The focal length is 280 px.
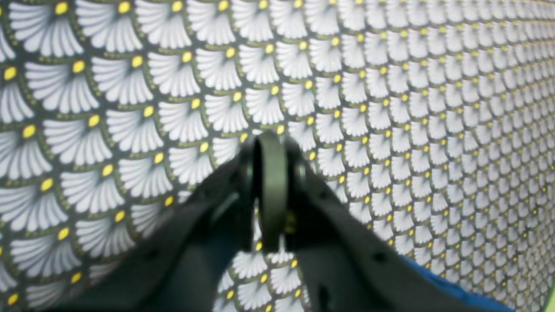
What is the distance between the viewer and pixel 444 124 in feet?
0.960

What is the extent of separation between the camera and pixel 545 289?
18.82 inches

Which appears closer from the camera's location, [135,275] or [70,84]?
[135,275]

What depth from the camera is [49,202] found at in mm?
137

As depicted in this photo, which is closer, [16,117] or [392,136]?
[16,117]

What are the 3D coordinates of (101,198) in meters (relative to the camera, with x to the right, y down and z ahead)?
(-0.097, 0.023, 0.148)

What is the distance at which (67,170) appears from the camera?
0.459 ft

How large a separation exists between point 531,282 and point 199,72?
0.586 m

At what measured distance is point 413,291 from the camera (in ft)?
0.184

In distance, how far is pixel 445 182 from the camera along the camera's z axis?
303 millimetres

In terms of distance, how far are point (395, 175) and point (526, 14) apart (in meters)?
0.287

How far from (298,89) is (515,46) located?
1.046ft

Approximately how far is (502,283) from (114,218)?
49.6 cm

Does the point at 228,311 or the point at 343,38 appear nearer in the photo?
the point at 228,311

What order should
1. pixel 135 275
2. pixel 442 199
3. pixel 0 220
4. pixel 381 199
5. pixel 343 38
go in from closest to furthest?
1. pixel 135 275
2. pixel 0 220
3. pixel 343 38
4. pixel 381 199
5. pixel 442 199

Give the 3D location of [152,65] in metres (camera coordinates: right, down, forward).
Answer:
(-0.071, -0.051, 0.157)

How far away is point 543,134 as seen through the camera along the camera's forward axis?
0.411 meters

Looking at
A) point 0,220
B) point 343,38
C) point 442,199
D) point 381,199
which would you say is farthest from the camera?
point 442,199

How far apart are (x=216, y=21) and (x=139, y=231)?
0.443 ft

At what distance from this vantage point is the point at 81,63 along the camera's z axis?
0.140 meters

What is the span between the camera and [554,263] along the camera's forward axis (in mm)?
486

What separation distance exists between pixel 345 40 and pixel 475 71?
184 millimetres

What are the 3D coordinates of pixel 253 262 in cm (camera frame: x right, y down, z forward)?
(-1.8, 7.7, 19.8)
